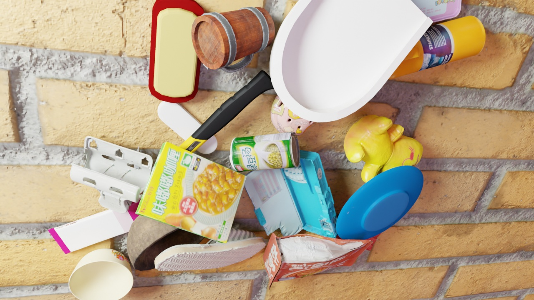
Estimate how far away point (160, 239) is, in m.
0.710
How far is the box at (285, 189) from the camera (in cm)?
81.9
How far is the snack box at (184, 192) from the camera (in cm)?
68.1
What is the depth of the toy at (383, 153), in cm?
80.4
